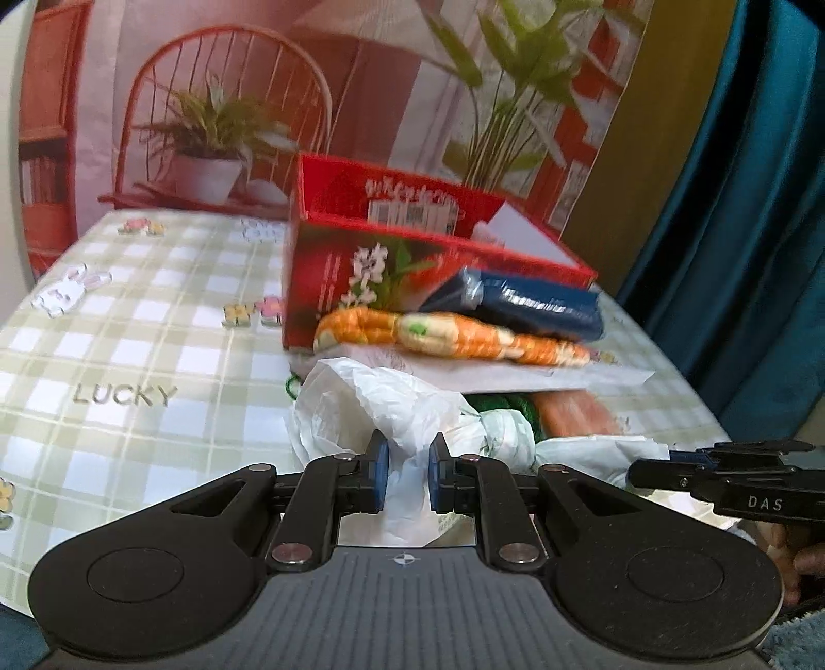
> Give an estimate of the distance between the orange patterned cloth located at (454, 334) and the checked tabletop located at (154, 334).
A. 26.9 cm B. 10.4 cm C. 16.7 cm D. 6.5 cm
A
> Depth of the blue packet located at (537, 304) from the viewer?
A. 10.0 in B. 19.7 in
A
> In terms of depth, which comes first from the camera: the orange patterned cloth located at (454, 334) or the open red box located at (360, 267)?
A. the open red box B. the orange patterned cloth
B
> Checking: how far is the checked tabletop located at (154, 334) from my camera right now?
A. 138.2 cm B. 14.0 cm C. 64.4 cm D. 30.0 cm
D
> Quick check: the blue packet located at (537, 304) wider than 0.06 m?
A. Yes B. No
B
